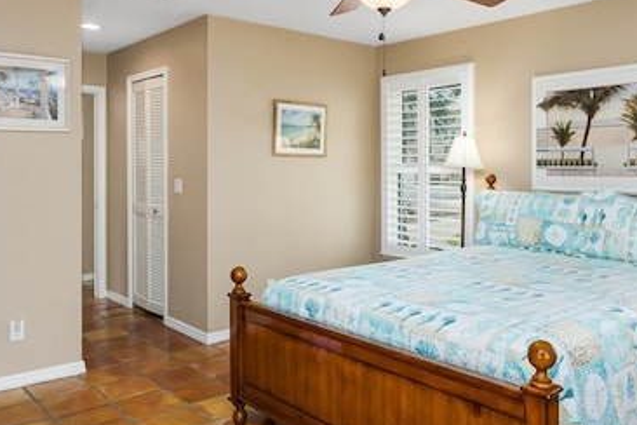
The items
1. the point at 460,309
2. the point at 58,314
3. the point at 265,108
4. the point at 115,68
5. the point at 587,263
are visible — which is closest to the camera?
the point at 460,309

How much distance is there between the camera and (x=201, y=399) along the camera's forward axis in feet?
12.2

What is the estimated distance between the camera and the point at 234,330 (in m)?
3.34

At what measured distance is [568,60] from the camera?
4.29 metres

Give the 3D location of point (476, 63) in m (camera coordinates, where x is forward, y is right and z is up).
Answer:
(4.93, 1.33, 1.25)

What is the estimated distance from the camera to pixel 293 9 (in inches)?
180

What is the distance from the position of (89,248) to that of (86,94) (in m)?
1.75

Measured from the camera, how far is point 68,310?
4.23 m

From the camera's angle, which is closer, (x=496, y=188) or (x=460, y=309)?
(x=460, y=309)

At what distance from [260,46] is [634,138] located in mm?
3007

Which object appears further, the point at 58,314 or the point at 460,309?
the point at 58,314

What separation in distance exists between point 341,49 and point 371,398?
12.7ft

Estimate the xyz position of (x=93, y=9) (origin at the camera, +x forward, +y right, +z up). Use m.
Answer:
(4.65, -1.66, 1.51)

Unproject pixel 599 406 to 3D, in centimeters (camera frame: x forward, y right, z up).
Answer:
(201, 100, -69)

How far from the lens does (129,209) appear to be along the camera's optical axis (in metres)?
6.14

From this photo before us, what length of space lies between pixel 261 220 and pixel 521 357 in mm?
3417

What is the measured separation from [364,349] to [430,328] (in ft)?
1.08

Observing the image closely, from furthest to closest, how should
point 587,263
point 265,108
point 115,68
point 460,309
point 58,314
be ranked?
point 115,68, point 265,108, point 58,314, point 587,263, point 460,309

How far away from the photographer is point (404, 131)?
5.58 meters

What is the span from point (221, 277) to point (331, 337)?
239 cm

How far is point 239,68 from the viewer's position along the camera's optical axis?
4.95 m

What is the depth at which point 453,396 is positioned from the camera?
2.09 meters
